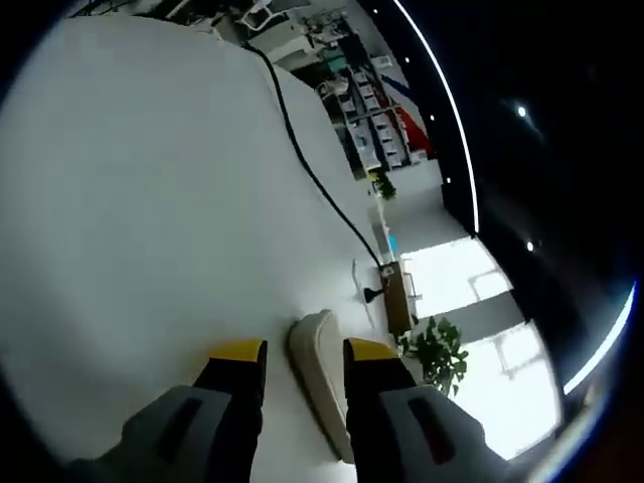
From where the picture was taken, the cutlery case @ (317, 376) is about 150 millimeters away.
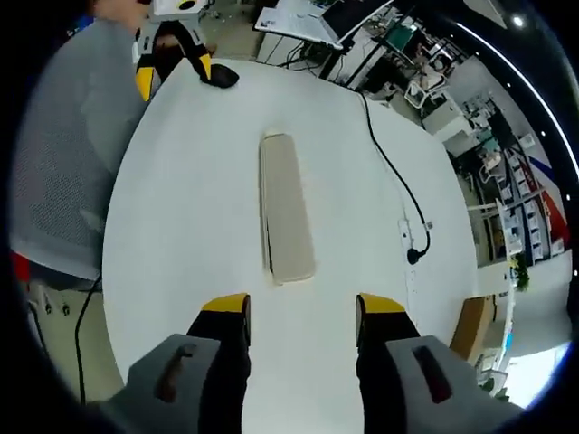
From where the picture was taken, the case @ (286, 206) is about 264 millimeters away.
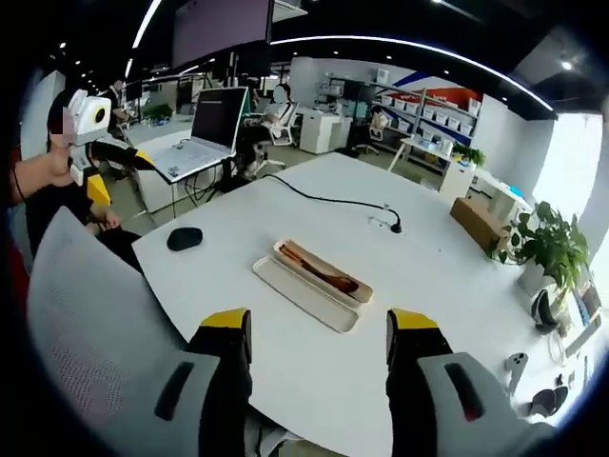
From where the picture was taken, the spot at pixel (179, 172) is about 504 millimeters away.
